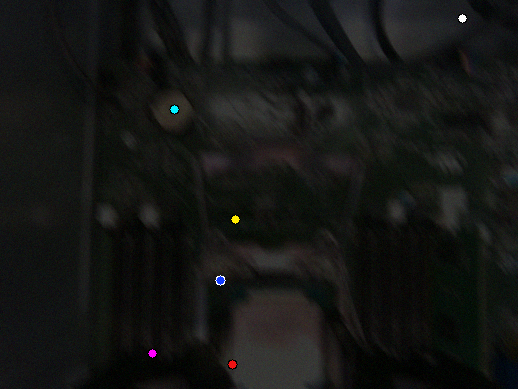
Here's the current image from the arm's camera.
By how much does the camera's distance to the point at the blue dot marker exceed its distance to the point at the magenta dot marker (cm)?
5.5 cm
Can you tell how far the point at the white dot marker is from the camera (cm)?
18.8 cm
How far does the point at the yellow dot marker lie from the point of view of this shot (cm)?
16.6 cm
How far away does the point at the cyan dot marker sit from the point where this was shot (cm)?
16.4 cm
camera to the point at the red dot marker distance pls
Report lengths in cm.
14.9 cm
